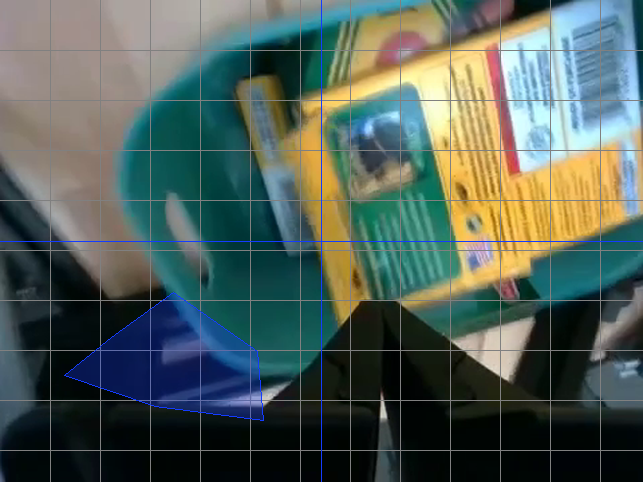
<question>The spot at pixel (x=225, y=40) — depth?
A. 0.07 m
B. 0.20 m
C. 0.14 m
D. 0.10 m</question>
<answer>C.</answer>
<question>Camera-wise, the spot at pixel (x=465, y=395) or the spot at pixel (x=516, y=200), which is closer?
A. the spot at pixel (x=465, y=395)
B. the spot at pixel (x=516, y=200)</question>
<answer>A.</answer>
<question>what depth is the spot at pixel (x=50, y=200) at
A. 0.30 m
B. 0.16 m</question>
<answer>B.</answer>
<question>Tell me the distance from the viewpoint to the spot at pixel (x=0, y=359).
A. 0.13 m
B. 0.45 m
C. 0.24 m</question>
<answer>A.</answer>
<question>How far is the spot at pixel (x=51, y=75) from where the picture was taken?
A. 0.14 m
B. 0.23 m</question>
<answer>A.</answer>
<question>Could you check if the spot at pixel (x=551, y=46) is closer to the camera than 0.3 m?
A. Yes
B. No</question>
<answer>A.</answer>
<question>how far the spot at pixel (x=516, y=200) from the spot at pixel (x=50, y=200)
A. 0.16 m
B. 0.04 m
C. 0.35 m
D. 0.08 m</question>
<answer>A.</answer>
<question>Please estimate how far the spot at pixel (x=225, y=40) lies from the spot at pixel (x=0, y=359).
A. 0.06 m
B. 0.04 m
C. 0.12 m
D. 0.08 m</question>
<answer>C.</answer>
